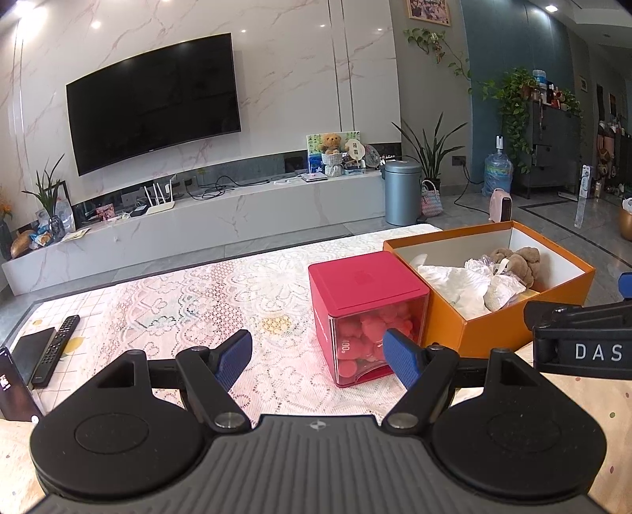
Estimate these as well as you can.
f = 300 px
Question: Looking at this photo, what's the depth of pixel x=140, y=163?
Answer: From the lens, pixel x=140, y=163 is about 1.652 m away.

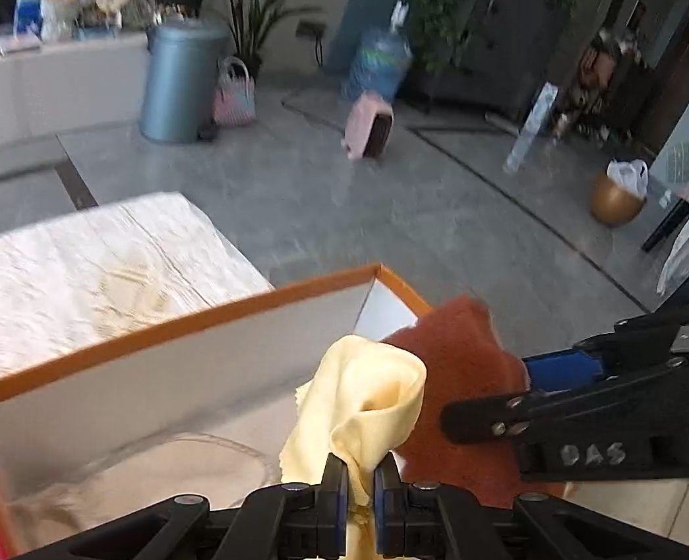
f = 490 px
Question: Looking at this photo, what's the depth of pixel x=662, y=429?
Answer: From the lens, pixel x=662, y=429 is about 0.112 m away.

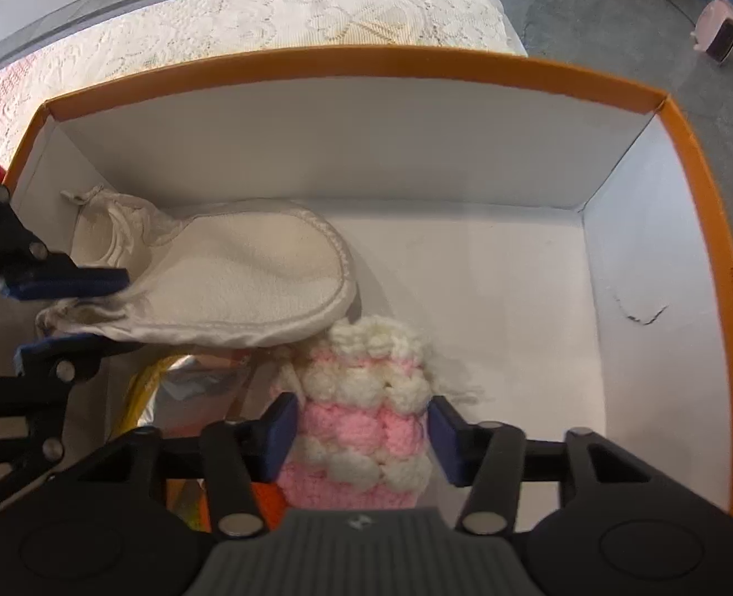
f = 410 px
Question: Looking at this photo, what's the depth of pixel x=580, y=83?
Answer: From the lens, pixel x=580, y=83 is about 0.137 m away.

